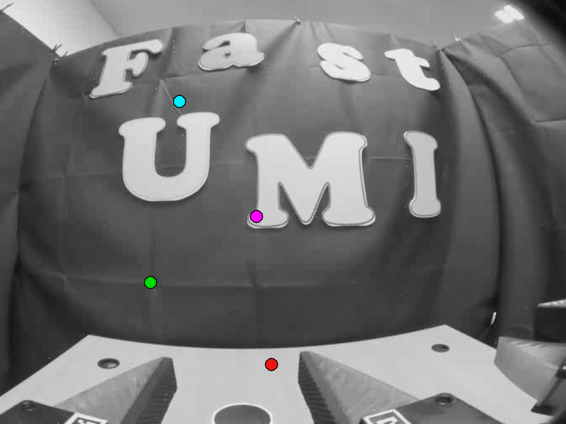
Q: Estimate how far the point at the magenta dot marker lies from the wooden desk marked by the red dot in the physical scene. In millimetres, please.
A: 436 mm
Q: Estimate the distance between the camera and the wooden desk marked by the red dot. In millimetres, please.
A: 556 mm
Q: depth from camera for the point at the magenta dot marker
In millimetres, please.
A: 705 mm
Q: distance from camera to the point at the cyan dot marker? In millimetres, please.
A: 740 mm
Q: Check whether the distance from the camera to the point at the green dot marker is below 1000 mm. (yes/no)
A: yes
